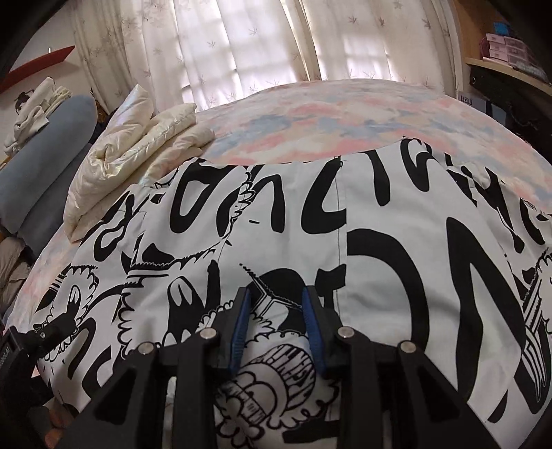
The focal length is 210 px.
**Question:** Which is closer: the printed garment located at (x=379, y=242), the bed located at (x=310, y=114)?
**Answer:** printed garment

**Question:** Distance of the printed garment located at (x=379, y=242) relative to the bed located at (x=310, y=114) in inches? Digits only.
**Answer:** 16.5

**Question:** Find the distance between the point at (x=198, y=197) and the camera. [inches] Digits only.
**Answer:** 7.3

